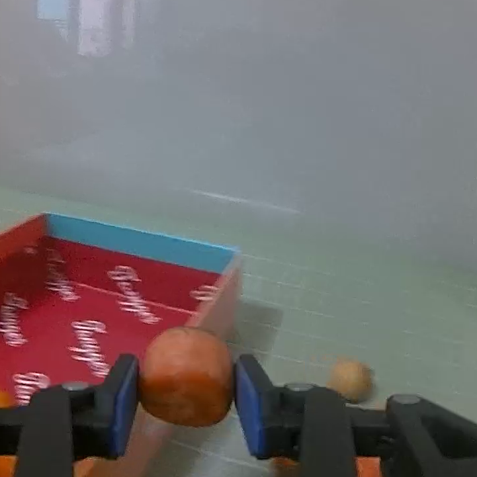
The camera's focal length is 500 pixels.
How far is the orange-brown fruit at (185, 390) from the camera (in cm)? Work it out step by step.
Physical size ≈ 2.8 cm
Opposite edges: (180, 425), (194, 328)
Apparent size = √((194 - 180)² + (425 - 328)²) = 98 px
Depth = focal length · physical size / apparent size = 500 · 2.8 / 98 = 14.3 cm
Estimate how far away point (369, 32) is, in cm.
44.2
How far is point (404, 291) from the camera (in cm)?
42.1
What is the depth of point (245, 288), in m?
0.418
